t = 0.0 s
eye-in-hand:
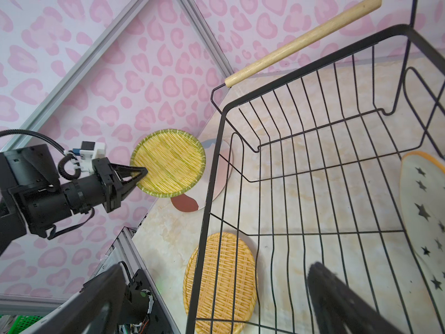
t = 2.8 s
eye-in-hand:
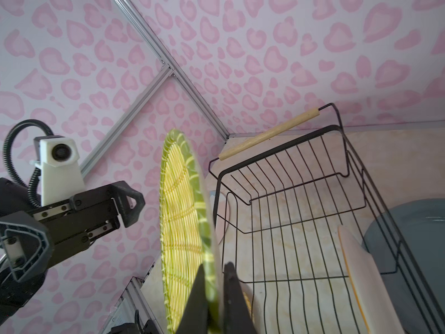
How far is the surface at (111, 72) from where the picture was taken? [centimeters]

63.9 cm.

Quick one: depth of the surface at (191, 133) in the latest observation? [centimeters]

86.9 cm.

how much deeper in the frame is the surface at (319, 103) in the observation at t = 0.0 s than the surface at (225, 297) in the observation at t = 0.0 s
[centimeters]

12.0 cm.

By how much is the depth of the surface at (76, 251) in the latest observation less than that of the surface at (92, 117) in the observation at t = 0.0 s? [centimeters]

33.2 cm.

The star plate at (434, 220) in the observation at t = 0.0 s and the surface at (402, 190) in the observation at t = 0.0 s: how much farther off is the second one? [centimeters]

3.7 cm.

